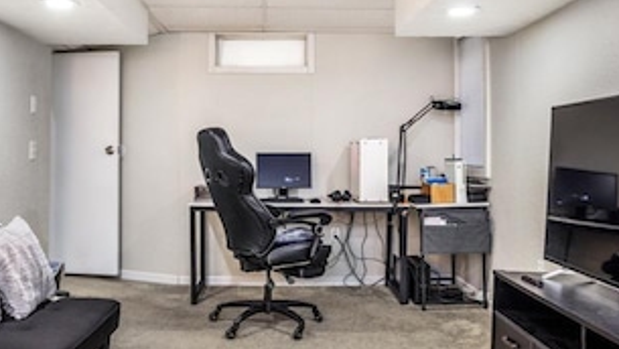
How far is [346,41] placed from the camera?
509 centimetres

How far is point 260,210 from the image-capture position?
3.40 metres

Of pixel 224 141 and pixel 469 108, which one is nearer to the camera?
pixel 224 141

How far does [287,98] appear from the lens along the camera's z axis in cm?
504

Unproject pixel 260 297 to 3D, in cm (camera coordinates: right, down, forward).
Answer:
(-40, 99, 448)

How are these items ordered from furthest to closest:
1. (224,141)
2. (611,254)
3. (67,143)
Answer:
(67,143) > (224,141) > (611,254)

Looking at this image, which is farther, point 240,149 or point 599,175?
point 240,149

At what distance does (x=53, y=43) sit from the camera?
431cm

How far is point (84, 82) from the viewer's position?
4924mm

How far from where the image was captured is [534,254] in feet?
11.6

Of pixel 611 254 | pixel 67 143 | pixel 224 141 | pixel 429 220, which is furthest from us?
pixel 67 143

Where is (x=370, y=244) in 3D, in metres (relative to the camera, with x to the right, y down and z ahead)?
(0.53, 0.63, 4.99)

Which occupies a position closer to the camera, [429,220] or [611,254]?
[611,254]

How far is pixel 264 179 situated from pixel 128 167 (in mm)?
1240

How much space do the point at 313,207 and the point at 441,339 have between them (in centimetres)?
145

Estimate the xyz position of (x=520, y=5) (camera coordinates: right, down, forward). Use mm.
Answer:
(1133, -901, 3232)

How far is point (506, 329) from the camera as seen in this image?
2.49m

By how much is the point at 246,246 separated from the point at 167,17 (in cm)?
205

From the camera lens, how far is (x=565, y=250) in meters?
2.53

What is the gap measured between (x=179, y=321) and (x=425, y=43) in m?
3.14

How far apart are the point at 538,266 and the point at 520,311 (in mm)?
1062

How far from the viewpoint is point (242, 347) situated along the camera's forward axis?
127 inches

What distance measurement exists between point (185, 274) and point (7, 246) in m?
2.50
